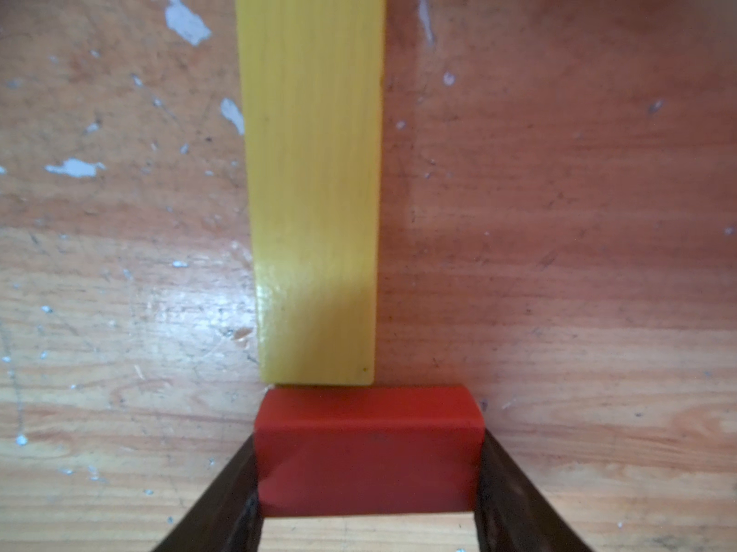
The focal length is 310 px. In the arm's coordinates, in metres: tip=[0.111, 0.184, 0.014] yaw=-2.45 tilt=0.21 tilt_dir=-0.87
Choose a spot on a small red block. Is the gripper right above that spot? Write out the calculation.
Small red block: at (368, 429)
Spot straight below the gripper: (372, 446)
Gap right in the picture ~ -0.002 m
Gap up in the picture ~ 0.017 m
Picture right, in the arm's axes = (cos(yaw), sin(yaw)) = (cos(-2.45), sin(-2.45)) = (-0.770, -0.638)
Picture up, in the arm's axes = (-sin(yaw), cos(yaw)) = (0.638, -0.770)
Move = gap right * picture right + gap up * picture up = -0.002 * (-0.770, -0.638) + 0.017 * (0.638, -0.770) = (0.012, -0.012) m
Target = tip + move = (0.111, 0.184) + (0.012, -0.012) = (0.123, 0.172) m
Distance to move = sqrt(0.012**2 + (-0.012)**2) = 0.017 m
Lined up (within 0.02 m)? 0.017 < 0.02, so yes
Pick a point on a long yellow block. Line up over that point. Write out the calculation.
Long yellow block: at (314, 191)
Spot straight below the gripper: (372, 446)
Gap right in the picture ~ -0.014 m
Gap up in the picture ~ 0.071 m
Picture right, in the arm's axes = (cos(yaw), sin(yaw)) = (cos(-2.45), sin(-2.45)) = (-0.770, -0.638)
Picture up, in the arm's axes = (-sin(yaw), cos(yaw)) = (0.638, -0.770)
Move = gap right * picture right + gap up * picture up = -0.014 * (-0.770, -0.638) + 0.071 * (0.638, -0.770) = (0.056, -0.046) m
Target = tip + move = (0.111, 0.184) + (0.056, -0.046) = (0.167, 0.138) m
Distance to move = sqrt(0.056**2 + (-0.046)**2) = 0.072 m
Lined up already (within 0.02 m)? 0.072 >= 0.02, so no
